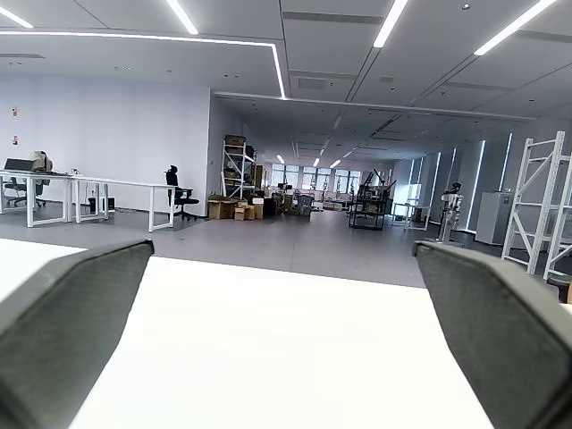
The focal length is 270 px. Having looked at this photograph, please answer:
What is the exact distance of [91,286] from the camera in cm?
6.6

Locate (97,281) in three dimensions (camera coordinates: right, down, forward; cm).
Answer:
(-4.7, 1.3, 6.8)

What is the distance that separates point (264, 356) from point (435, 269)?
21.1 cm

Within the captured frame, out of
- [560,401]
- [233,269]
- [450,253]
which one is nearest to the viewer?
[560,401]

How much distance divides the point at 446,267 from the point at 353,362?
8.38 inches

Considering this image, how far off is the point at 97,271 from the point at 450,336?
0.10 metres

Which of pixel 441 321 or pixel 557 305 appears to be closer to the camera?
pixel 557 305

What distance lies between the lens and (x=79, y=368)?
0.06 m

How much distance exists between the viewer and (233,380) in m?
0.22

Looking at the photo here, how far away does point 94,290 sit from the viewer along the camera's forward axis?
0.220ft

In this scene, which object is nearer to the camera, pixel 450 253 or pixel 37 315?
pixel 37 315

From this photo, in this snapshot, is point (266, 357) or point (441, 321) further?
point (266, 357)

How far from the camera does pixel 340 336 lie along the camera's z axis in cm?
29.7

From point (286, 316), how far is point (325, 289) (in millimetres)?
104

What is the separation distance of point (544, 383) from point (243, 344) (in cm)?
25.2

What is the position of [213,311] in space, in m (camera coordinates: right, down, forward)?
(-0.086, 0.097, 0.323)

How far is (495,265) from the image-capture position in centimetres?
6.2

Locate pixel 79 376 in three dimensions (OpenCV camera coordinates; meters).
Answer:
(-0.047, 0.034, 0.062)

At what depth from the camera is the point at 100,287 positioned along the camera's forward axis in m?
0.07

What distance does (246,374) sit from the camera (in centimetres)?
23.1

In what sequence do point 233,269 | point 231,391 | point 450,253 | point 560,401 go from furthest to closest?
point 233,269 > point 231,391 > point 450,253 > point 560,401

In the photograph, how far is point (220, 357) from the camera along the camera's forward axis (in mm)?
246
